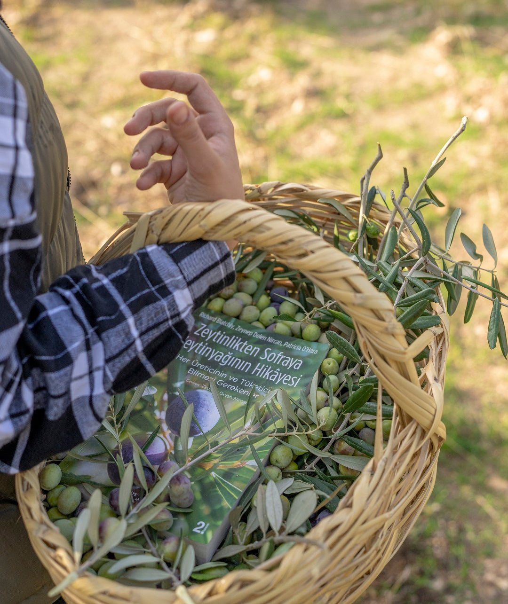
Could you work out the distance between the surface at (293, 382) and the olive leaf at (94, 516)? From the surface at (293, 382) to the olive leaf at (94, 516) it is 259 millimeters.
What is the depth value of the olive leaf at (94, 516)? The distance from the camera to the olive leaf at (94, 516) is 680 millimeters.
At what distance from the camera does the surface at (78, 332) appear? The distance from the camera to the surface at (78, 332) is 676 millimeters.
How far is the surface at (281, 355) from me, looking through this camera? The distance between the lens and the surface at (281, 355) is 880 millimeters.
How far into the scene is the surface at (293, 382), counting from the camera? From the viewpoint of this photo, the surface at (293, 382) is 850 millimeters away.
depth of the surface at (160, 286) In camera coordinates, the surface at (160, 286) has a depth of 700 millimeters.
